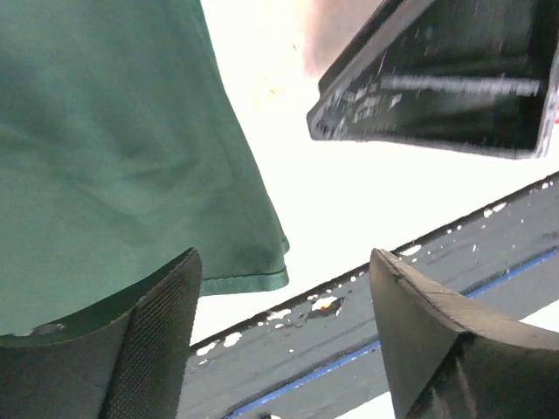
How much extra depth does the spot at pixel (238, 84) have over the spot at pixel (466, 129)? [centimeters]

4.5 centimeters.

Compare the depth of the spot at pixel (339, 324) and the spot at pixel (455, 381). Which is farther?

The spot at pixel (339, 324).

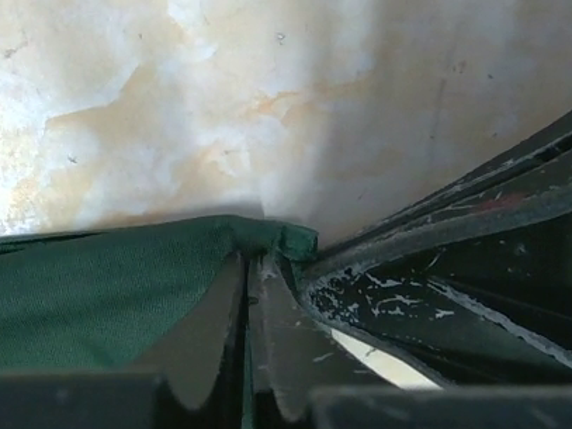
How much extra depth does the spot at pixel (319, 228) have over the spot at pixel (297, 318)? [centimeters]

5.2 centimeters.

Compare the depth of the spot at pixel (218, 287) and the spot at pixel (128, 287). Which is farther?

The spot at pixel (128, 287).

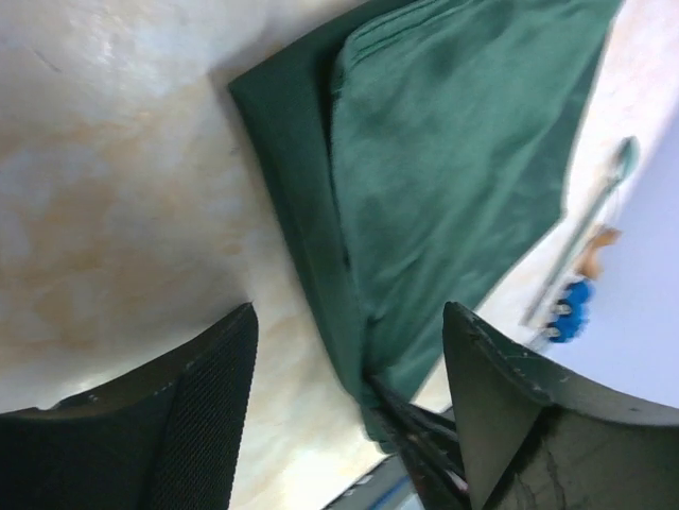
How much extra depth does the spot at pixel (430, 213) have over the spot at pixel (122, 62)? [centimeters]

11.3 centimeters.

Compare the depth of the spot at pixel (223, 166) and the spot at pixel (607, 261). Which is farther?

The spot at pixel (607, 261).

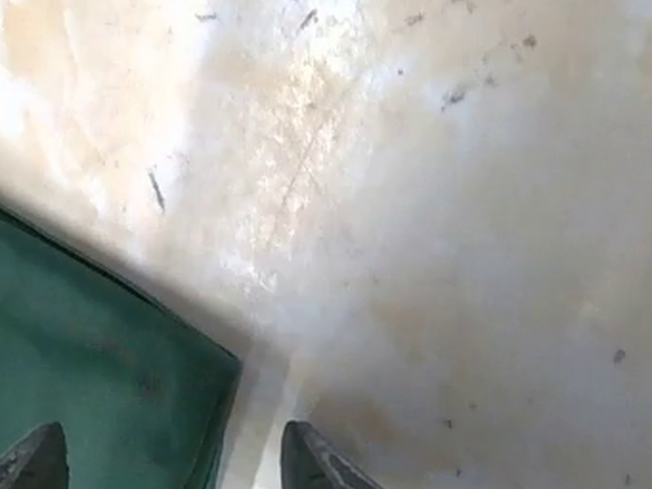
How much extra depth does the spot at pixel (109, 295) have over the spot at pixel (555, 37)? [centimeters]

4.9 centimeters.

